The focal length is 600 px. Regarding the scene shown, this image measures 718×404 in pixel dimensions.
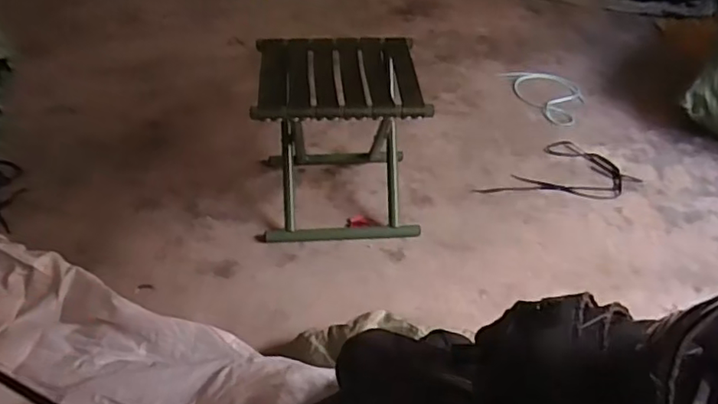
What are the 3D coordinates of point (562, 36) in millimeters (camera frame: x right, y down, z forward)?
(661, -539, 1947)

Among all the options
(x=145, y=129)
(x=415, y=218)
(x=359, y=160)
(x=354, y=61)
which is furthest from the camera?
(x=145, y=129)

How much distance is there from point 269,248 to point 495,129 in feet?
2.214

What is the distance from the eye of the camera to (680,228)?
1.251 meters

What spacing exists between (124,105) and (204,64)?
0.282 meters

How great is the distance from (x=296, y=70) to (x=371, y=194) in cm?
33.4

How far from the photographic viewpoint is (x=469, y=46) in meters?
1.869

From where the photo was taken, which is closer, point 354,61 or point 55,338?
point 55,338

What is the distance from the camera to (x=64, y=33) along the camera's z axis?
6.253 feet

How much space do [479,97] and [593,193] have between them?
0.442 m

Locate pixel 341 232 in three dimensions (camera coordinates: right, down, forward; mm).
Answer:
(-35, 61, 1207)

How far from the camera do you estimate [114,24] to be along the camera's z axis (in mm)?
1982

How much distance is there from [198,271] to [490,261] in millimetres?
560

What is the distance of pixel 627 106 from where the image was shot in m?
1.627

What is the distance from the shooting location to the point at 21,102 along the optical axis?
1497 millimetres

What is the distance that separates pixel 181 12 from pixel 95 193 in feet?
3.138

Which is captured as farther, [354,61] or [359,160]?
[359,160]

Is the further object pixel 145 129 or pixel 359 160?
pixel 145 129

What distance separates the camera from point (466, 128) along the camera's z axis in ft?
4.987

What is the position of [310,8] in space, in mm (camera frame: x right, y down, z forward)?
(-169, -670, 2078)

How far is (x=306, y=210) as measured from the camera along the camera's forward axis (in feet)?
4.185

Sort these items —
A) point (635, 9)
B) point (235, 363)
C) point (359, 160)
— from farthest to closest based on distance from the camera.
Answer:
point (635, 9) > point (359, 160) > point (235, 363)

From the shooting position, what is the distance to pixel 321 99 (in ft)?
3.366
